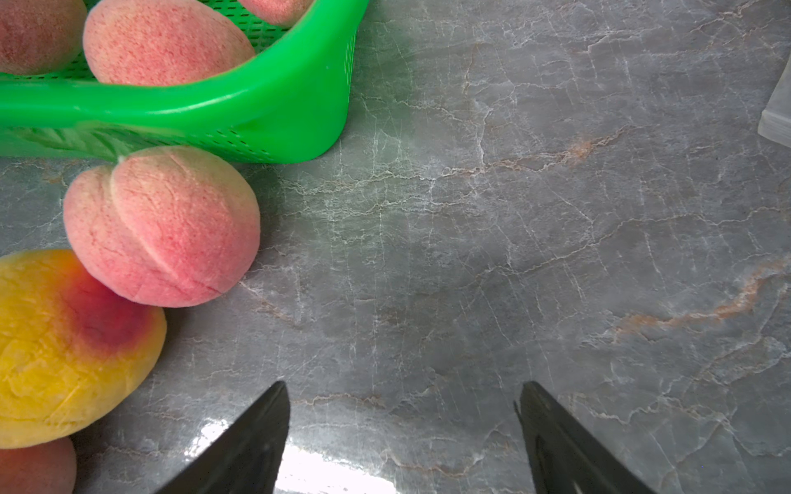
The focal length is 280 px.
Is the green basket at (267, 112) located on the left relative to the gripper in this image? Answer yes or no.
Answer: Yes.
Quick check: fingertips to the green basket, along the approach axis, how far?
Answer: Around 5.3 centimeters forward.
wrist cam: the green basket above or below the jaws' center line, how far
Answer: Should be 8.2 centimeters up.
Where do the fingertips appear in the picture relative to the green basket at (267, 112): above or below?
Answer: The fingertips appear below the green basket at (267, 112) in the picture.
